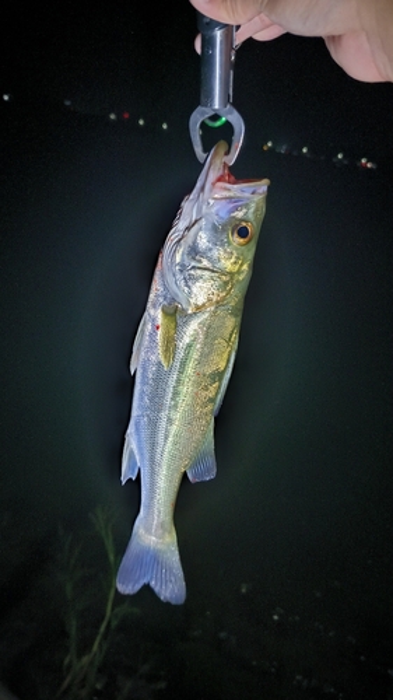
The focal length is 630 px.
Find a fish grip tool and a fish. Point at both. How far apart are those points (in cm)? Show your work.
Fish grip tool: at (216, 84), depth ~ 42.9 cm
Fish: at (188, 364), depth ~ 50.7 cm
Difference across the image ~ 19.3 cm
Depth difference = 50.7 - 42.9 = 7.8 cm
Straight-line distance = sqrt(difference across the image**2 + depth difference**2) = sqrt(19.3**2 + 7.8**2) = 20.8 cm
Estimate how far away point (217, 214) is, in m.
0.47
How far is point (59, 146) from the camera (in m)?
0.69
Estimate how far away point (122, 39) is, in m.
0.67
